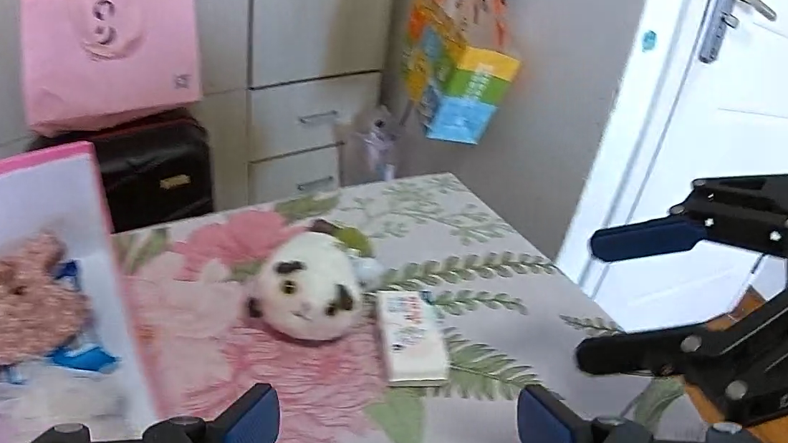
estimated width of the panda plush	7.8 cm.
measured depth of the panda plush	35.0 cm.
